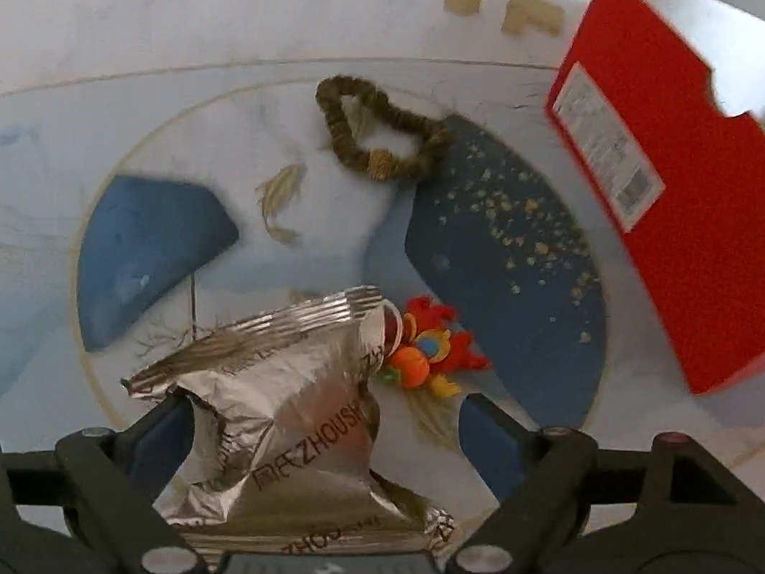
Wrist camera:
- i need the depth for the brown scrunchie
Measure in cm. Digits only.
= 25.6
- Estimate depth: the orange toy at x=430, y=352. Measure in cm. Digits only.
= 20.0
- Actual length of the brown scrunchie, please. Measure in cm. Digits only.
= 7.3
